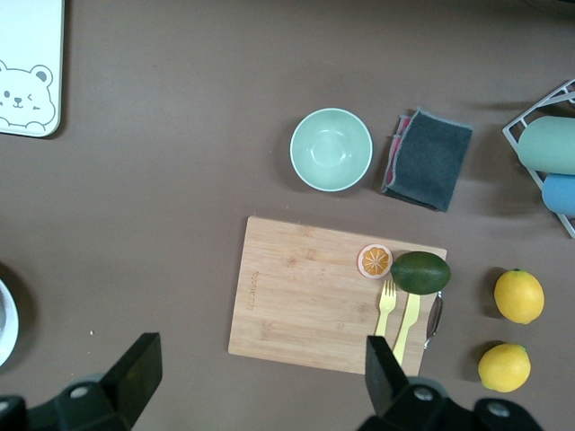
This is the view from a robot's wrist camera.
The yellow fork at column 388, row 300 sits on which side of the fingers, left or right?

right

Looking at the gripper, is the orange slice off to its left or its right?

right

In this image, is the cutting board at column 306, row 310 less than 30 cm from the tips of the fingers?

nope

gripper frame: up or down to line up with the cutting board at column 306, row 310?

down

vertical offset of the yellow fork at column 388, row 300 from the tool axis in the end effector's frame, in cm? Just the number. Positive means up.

-12.3

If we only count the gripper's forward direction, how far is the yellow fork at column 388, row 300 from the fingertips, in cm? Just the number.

39.0

